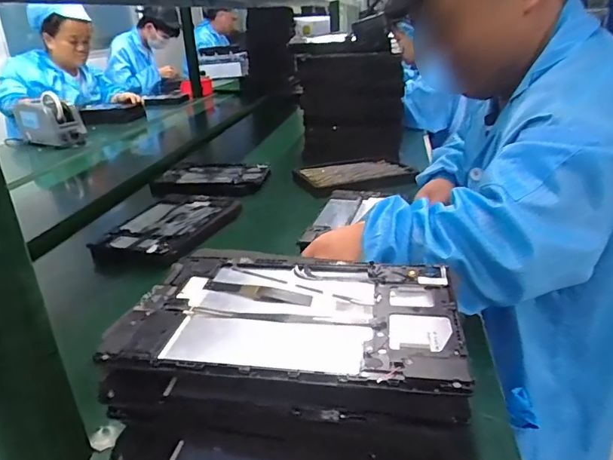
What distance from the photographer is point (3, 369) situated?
11.99 inches

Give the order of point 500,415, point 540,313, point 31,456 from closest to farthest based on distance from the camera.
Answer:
point 31,456 < point 500,415 < point 540,313

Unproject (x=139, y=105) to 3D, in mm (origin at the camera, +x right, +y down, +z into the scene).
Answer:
(-669, -501, 1855)

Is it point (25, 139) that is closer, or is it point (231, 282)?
point (231, 282)

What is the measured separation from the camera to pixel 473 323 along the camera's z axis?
528 millimetres

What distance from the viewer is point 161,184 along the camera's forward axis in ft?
3.362

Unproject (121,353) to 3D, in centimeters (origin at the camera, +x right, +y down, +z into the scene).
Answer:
(-12.1, 8.1, 30.2)

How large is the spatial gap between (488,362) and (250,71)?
2.574 meters

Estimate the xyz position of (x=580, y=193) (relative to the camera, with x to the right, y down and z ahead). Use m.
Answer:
(0.279, -0.037, 0.470)

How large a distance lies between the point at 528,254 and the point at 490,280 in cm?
4.7

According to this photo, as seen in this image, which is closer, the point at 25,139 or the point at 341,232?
the point at 341,232

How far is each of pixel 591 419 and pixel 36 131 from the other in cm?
158.2

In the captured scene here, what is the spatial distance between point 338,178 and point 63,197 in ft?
3.251

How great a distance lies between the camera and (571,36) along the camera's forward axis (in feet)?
1.752

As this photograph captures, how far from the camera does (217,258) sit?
42.7cm

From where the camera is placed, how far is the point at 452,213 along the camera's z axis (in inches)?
18.44

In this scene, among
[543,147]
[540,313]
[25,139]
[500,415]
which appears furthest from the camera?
[25,139]

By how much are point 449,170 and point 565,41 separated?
0.275 m

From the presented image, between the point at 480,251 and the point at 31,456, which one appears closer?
the point at 31,456

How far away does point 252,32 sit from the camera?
2588 millimetres

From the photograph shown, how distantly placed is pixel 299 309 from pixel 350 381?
88 millimetres

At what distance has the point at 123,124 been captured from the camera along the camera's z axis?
1833 millimetres

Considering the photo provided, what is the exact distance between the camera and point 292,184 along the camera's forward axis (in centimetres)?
103.7
